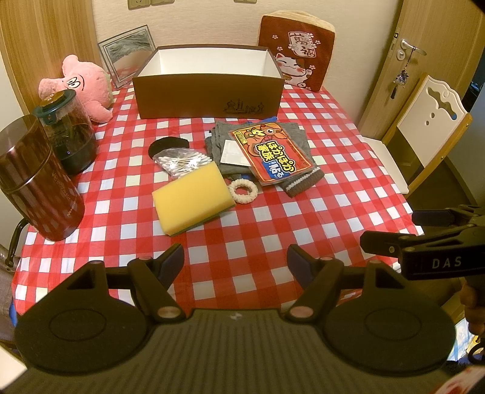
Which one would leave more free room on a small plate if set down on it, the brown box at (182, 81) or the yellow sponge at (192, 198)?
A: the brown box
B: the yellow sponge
B
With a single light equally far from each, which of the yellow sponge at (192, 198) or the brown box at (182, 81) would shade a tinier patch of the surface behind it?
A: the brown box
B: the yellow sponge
B
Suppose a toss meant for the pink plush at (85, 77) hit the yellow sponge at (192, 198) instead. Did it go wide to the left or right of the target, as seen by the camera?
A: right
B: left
A
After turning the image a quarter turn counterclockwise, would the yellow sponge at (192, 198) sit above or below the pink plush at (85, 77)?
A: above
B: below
A
